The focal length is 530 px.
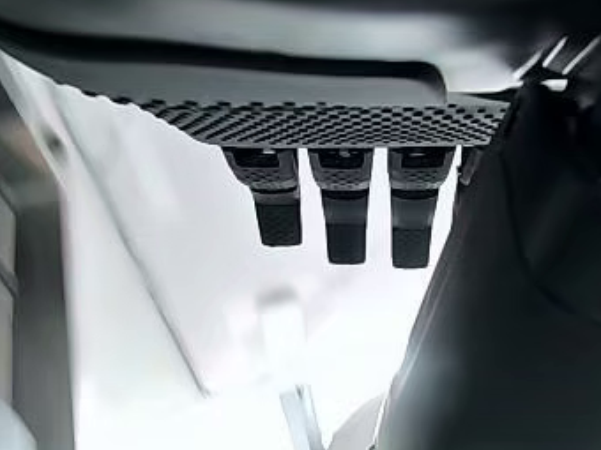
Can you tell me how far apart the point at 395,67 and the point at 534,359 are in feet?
0.130

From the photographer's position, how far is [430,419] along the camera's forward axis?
74mm

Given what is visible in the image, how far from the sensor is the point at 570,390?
0.206 ft

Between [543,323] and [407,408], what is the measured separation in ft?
0.093

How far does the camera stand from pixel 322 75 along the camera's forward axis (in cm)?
6.6

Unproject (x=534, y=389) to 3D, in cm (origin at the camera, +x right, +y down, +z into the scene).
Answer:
(3.0, 2.1, 6.4)

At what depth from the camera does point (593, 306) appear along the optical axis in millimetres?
57

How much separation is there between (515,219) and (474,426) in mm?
30

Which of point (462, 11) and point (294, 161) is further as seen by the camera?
point (294, 161)

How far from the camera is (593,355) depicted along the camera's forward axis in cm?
5.9

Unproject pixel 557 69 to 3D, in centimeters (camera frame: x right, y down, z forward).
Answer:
(2.9, -1.8, 5.9)

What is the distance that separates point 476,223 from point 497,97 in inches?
0.99

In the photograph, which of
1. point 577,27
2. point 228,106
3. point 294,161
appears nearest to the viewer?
point 577,27

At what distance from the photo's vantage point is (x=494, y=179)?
6.4cm

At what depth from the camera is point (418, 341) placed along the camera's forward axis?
80mm

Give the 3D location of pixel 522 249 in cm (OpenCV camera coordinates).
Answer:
(2.6, 0.3, 5.9)

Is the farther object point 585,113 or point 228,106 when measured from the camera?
point 228,106

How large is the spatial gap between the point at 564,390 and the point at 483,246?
0.021 meters

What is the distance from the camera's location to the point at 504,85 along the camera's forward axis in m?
0.065

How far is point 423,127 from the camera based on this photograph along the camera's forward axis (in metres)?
0.094

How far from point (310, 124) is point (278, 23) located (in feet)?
0.117

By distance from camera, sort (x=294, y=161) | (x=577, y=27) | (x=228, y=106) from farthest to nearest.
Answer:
(x=294, y=161), (x=228, y=106), (x=577, y=27)
